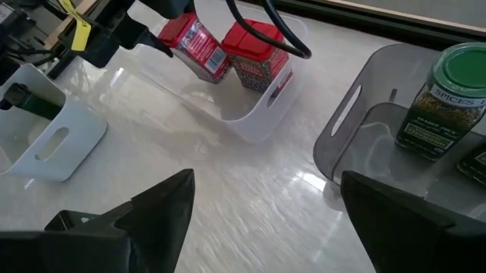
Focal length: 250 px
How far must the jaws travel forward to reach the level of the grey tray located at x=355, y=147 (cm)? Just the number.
15.8
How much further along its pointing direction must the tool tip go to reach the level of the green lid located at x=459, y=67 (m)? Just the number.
0.074
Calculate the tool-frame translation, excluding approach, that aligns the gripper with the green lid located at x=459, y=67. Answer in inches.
right by 5.2, up by 1.7
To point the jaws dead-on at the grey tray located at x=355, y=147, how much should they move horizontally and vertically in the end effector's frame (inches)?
right by 4.4, down by 2.0
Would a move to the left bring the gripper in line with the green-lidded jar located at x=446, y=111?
No.
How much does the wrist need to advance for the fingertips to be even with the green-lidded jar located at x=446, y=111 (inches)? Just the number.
3.0
